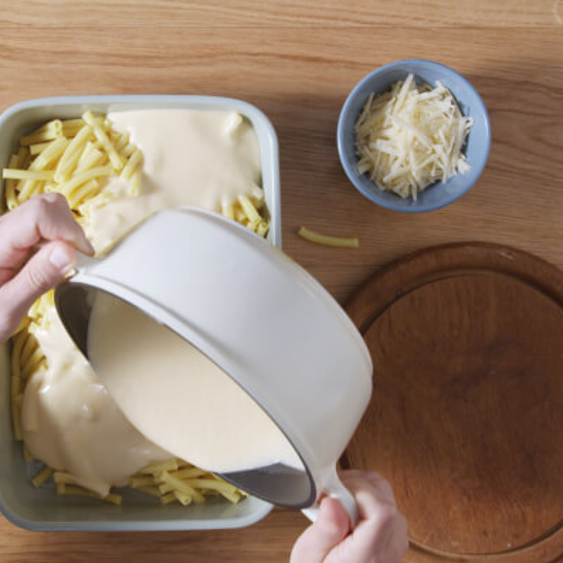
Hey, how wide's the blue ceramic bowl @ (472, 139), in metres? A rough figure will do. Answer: 0.12 m
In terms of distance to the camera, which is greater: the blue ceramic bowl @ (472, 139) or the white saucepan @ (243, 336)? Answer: the blue ceramic bowl
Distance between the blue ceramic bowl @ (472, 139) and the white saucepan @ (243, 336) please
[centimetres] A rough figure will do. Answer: 32 cm
